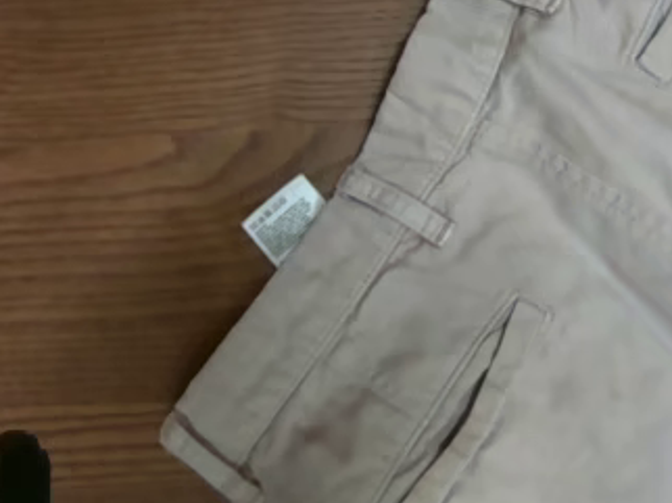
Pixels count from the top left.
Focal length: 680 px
> How far sideways must you move the gripper to be aligned with the grey garment at (670, 243)?
right by 13.8 cm
> How far sideways must you move the gripper to be aligned with the small white label at (276, 226)?
left by 4.5 cm
> Is the small white label at (276, 226) beyond where the jaws end up after a 44 cm advance along their pointing direction?
no
> How much does the wrist need to advance for the fingertips to be even with the grey garment at (670, 243)?
20.9 cm
